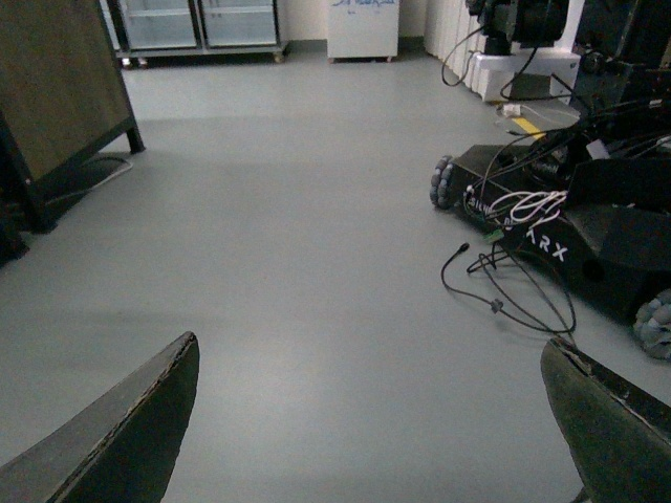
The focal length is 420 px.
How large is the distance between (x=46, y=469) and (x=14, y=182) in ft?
4.47

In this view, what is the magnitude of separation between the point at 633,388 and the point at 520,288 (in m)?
0.91

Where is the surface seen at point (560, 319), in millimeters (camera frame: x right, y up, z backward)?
(438, -122, -811)

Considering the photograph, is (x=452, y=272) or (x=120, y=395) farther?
(x=452, y=272)

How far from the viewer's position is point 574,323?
80.7 centimetres

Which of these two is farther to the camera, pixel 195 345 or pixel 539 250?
pixel 539 250

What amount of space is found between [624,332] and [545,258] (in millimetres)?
194

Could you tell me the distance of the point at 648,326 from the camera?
0.70 metres

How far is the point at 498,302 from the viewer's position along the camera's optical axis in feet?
2.80

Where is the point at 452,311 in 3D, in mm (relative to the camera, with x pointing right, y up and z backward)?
(239, -114, -859)

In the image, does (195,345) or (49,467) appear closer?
(49,467)

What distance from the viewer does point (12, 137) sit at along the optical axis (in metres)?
1.08

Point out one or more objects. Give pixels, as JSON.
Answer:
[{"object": "white cabinet", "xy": [362, 25]}, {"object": "dark brown board", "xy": [58, 94]}]

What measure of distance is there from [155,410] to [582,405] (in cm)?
8.5

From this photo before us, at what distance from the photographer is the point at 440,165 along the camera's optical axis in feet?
3.68

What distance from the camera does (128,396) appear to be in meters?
0.07

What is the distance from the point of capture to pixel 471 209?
1026mm

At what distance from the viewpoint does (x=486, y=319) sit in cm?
83.7
